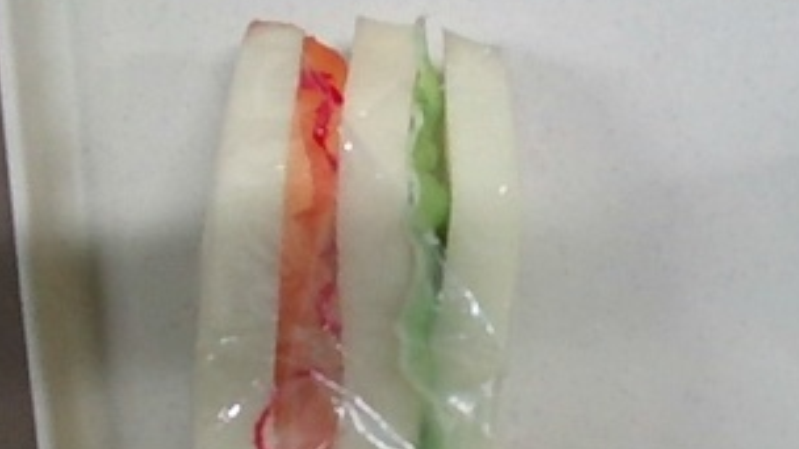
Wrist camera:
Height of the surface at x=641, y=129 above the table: 0.0 inches
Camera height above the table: 8.4 inches
